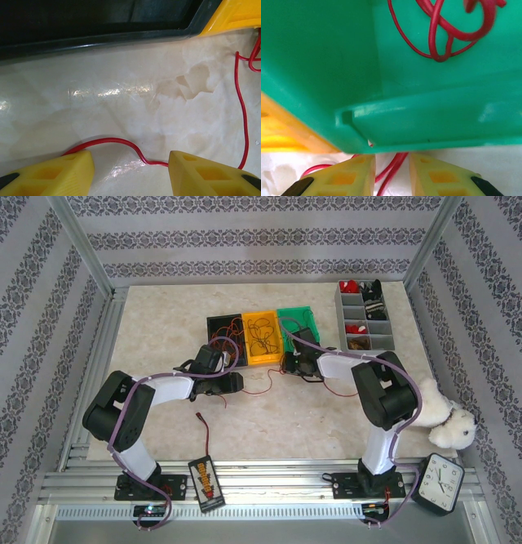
Where does the orange bin located at x=236, y=16 lie vertically with respect to the gripper's line of approach, according to the wrist camera? Roughly is fine.
=> up 7 cm
Operator check: the orange bin located at x=236, y=16 left or right of TCP?
=> right
how far forward along the approach axis is the orange bin located at x=236, y=16 relative to the finger tips
Roughly is fine.
=> about 4 cm
